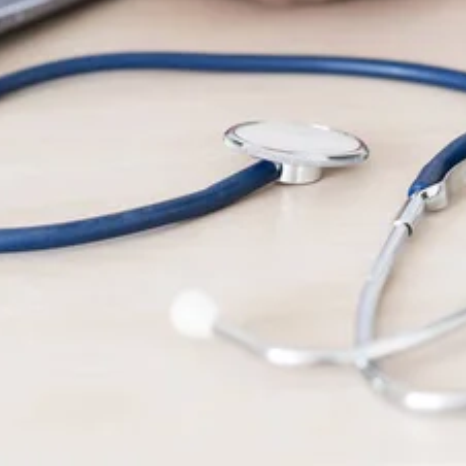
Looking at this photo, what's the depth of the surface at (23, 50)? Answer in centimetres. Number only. 95.6
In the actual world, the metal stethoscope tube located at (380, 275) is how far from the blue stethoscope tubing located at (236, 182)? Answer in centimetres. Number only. 8.7
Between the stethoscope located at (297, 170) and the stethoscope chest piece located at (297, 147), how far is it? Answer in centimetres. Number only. 1.2
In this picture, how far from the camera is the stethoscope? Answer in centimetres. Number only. 77.8
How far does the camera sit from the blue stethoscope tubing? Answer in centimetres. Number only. 76.2
